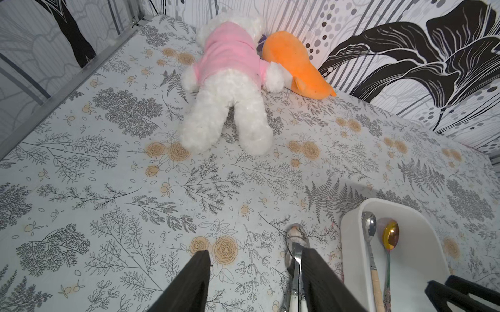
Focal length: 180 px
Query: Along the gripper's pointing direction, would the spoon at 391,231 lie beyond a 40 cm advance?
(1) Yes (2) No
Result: 2
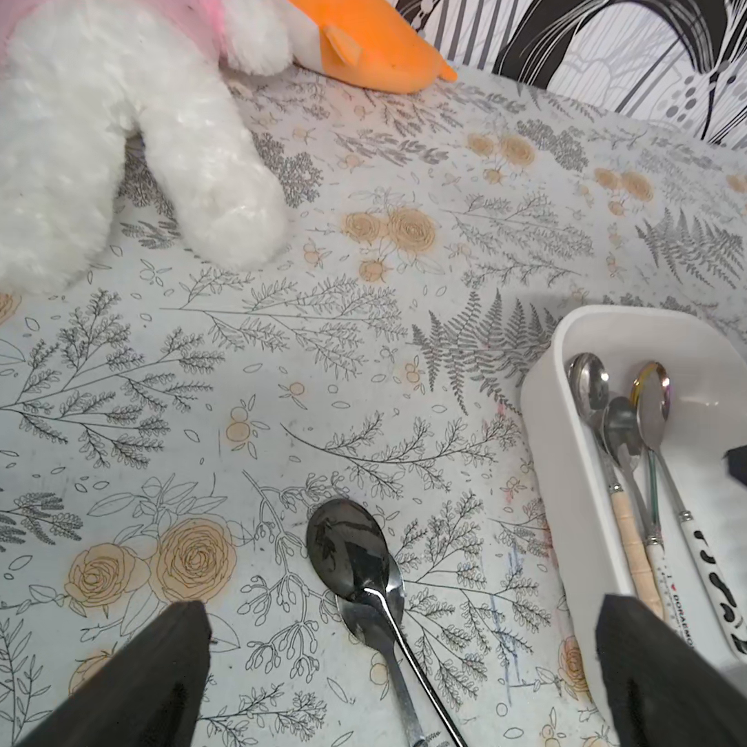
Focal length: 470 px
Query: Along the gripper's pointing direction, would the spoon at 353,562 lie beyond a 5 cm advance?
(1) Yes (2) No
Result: 1
